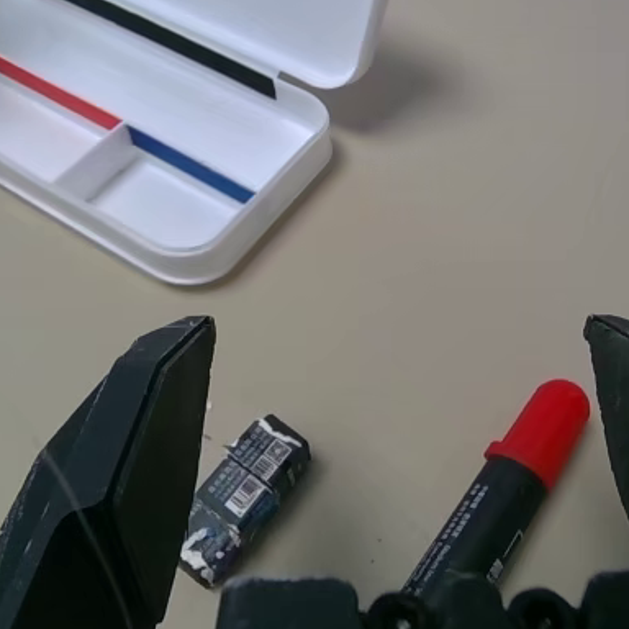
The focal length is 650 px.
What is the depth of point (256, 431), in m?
0.17
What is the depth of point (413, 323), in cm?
20.2
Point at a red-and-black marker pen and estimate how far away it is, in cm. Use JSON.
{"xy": [484, 531], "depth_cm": 16.3}
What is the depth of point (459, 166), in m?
0.24
